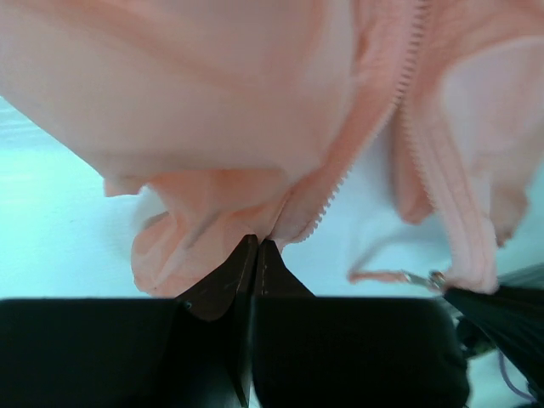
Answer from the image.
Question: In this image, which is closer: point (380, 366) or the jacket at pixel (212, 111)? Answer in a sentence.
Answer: Looking at point (380, 366) and the jacket at pixel (212, 111), what sits nearer the lens is point (380, 366).

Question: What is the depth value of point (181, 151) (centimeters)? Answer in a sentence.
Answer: The camera sees point (181, 151) at a depth of 13.6 centimeters.

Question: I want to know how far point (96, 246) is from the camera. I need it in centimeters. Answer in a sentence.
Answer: Point (96, 246) lies at roughly 19.4 centimeters from the camera.

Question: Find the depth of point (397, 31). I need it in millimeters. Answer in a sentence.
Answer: Point (397, 31) is at a depth of 155 millimeters.

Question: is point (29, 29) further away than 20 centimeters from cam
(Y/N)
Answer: N

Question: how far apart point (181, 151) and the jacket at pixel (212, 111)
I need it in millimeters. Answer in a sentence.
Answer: From point (181, 151) to the jacket at pixel (212, 111) it is 21 millimeters.

